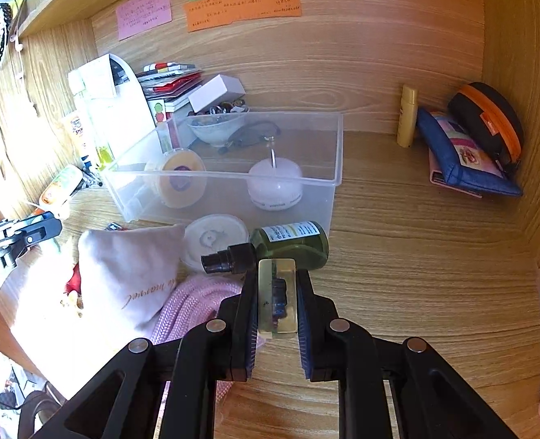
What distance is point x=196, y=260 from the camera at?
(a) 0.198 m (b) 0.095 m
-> a
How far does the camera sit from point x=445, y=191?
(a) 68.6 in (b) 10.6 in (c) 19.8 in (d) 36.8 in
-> b
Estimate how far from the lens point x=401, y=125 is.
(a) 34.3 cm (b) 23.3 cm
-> a
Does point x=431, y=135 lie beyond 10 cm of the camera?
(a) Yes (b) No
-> a
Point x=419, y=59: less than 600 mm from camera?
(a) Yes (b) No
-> a
